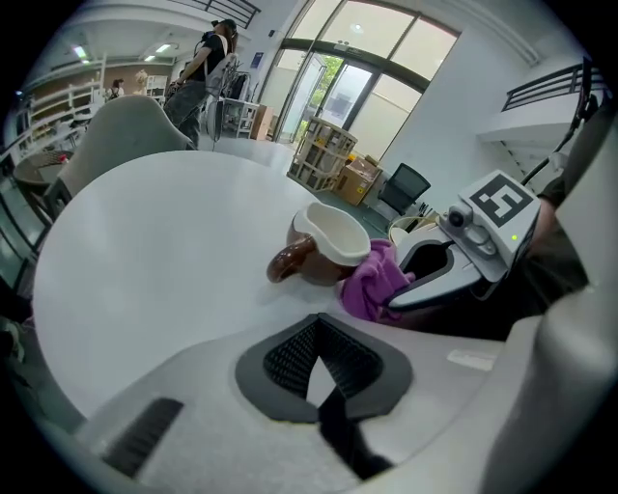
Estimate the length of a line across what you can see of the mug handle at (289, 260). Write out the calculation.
Actual size ~ 5.1 cm
Edges: (268, 276), (315, 242)
Apparent size = sqrt((315 - 268)**2 + (276 - 242)**2) = 58 px
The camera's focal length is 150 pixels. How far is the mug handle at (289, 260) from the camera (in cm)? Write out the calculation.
Distance = focal length * actual size / apparent size = 150 * 5.1 / 58 = 13.2 cm
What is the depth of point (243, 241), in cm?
18.7
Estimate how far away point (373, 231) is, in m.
2.127
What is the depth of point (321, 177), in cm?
202.4
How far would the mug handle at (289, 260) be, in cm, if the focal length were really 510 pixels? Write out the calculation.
Distance = focal length * actual size / apparent size = 510 * 5.1 / 58 = 44.8 cm
